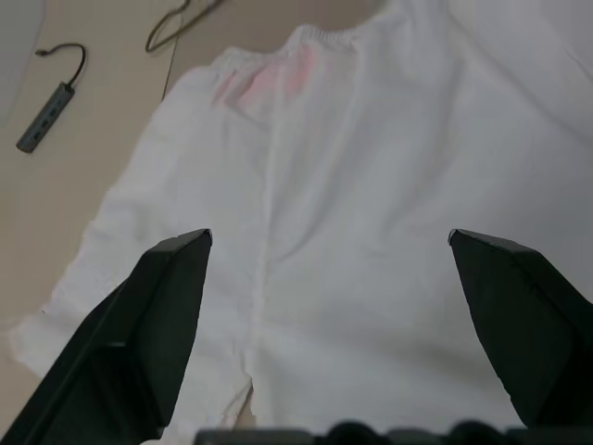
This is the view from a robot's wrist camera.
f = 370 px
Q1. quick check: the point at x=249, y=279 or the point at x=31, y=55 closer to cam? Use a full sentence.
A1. Of the point at x=249, y=279 and the point at x=31, y=55, the shallower in depth is the point at x=249, y=279.

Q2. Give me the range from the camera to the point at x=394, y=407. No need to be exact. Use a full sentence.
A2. The camera depth at the point at x=394, y=407 is 192 mm.

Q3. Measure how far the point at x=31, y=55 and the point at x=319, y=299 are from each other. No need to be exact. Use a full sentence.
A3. Taking depth into account, the point at x=31, y=55 and the point at x=319, y=299 are 693 mm apart.

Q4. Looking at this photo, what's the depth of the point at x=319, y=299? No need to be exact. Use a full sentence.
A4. The camera sees the point at x=319, y=299 at a depth of 225 mm.

